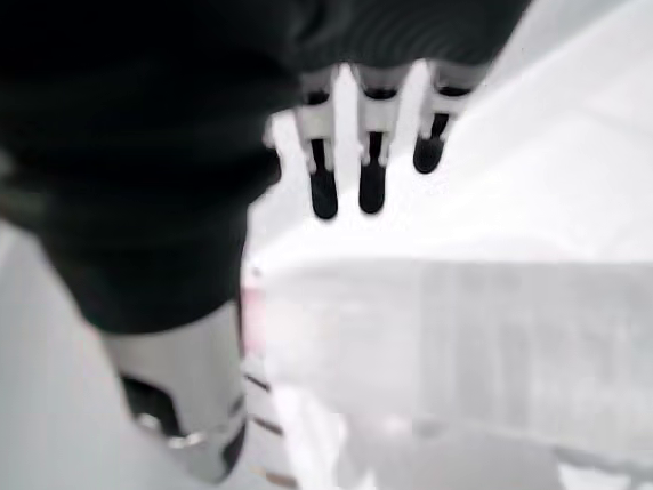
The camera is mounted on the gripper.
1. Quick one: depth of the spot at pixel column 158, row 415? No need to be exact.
about 0.08 m
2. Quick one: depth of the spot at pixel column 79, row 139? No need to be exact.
about 0.06 m
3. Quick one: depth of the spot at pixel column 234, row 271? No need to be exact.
about 0.09 m
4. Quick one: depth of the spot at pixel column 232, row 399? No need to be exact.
about 0.10 m
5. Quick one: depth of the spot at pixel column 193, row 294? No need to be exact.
about 0.08 m
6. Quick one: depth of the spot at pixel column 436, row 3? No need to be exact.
about 0.07 m
